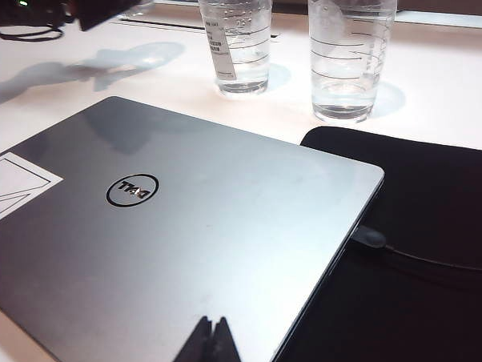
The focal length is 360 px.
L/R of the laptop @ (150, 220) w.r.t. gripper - left
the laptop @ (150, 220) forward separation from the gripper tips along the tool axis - 144 millimetres
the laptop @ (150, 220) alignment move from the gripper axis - 64 millimetres left; 70 millimetres down
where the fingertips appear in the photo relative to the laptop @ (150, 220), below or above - below
